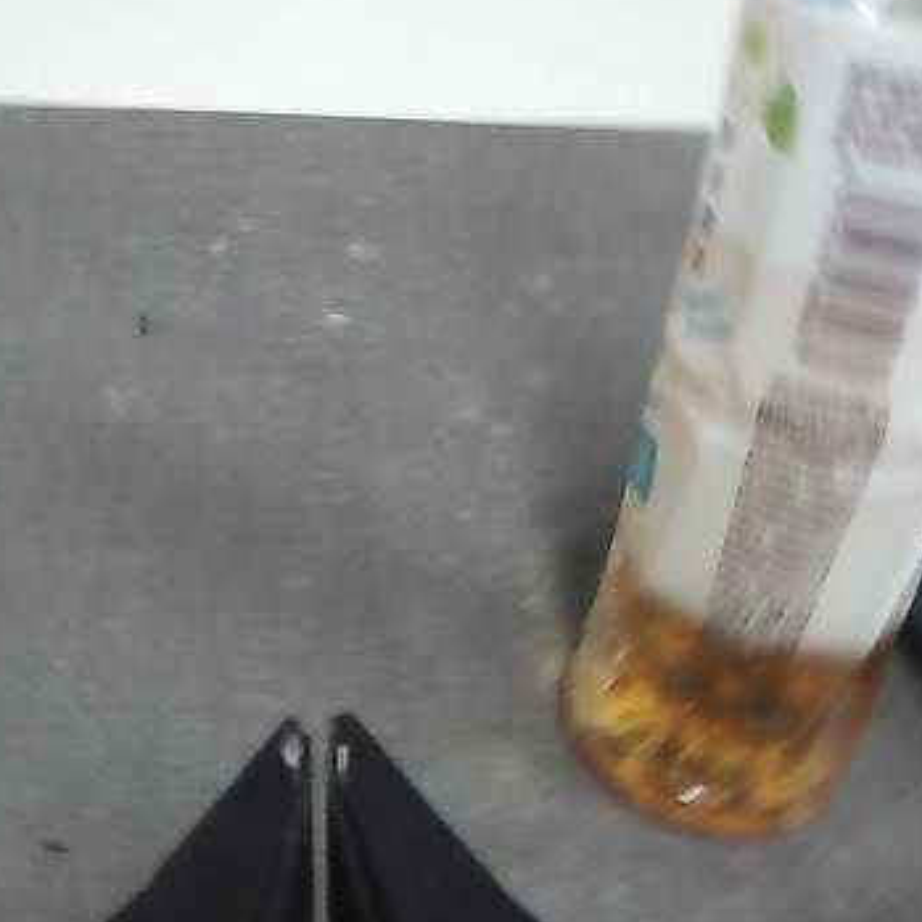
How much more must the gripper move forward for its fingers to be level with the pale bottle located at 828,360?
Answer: approximately 9.3 centimeters
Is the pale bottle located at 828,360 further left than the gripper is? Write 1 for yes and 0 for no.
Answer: 0
